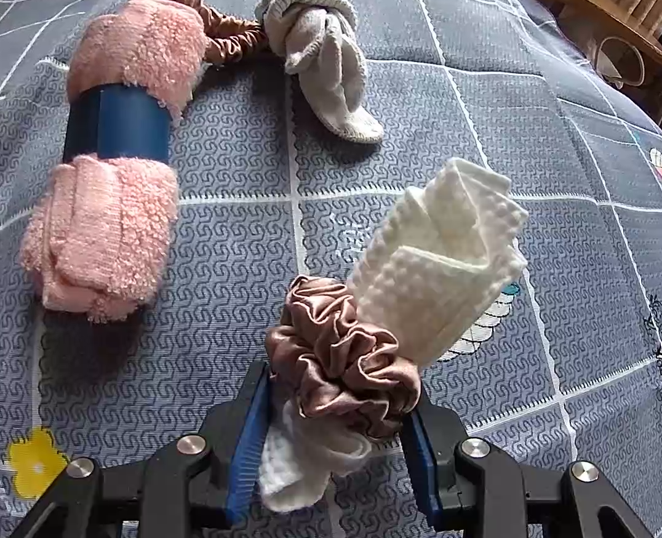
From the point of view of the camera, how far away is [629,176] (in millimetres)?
228

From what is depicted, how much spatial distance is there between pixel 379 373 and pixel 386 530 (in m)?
0.066

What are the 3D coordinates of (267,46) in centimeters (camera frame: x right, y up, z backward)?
(-3.6, 12.6, -18.6)

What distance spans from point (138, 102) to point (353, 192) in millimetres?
97

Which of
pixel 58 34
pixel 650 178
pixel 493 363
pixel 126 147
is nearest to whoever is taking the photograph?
pixel 126 147

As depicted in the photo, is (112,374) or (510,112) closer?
(112,374)

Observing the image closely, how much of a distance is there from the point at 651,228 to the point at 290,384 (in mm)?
280

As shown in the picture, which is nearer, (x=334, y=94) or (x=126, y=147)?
(x=126, y=147)

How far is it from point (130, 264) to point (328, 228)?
0.079m

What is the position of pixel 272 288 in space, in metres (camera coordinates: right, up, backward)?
(-0.022, -0.007, -0.138)

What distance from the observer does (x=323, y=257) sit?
0.482 ft

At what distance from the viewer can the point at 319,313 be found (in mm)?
98

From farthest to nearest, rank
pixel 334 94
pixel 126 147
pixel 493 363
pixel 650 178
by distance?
pixel 650 178
pixel 334 94
pixel 493 363
pixel 126 147

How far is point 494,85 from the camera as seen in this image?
0.724 ft

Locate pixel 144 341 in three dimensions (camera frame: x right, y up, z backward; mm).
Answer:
(-66, -25, -120)

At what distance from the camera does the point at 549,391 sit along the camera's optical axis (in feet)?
0.456

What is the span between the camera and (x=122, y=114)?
0.110m

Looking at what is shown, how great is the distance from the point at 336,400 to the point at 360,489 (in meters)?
0.049

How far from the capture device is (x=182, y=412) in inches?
4.43

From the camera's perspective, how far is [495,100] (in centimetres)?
21.5

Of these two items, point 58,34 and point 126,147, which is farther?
point 58,34

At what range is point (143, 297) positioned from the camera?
0.108 meters

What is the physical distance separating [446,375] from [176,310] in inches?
4.06
